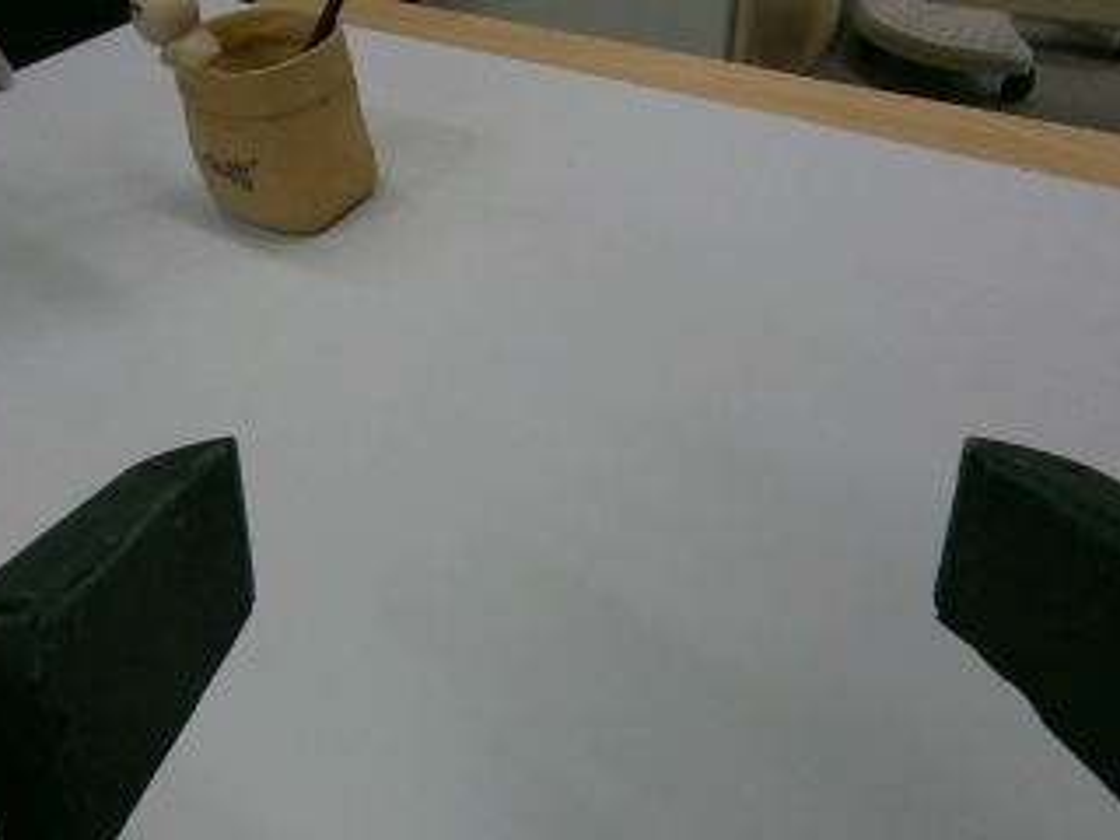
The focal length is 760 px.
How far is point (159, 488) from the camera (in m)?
0.07
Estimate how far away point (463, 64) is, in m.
0.47
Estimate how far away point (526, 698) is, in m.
0.20
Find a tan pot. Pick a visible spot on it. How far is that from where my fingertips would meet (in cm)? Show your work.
Where the fingertips would meet: at (583, 463), depth ≈ 11.2 cm
Tan pot: at (281, 138), depth ≈ 31.9 cm
Ahead = object depth − fingertip depth = 31.9 − 11.2 = 20.7 cm
Right of the fingertips ≈ -11.1 cm
Down from the fingertips ≈ -12.5 cm
Straight-line distance = √(ahead² + right² + down²) = √(20.7² + (-11.1)² + (-12.5)²) = 26.6 cm
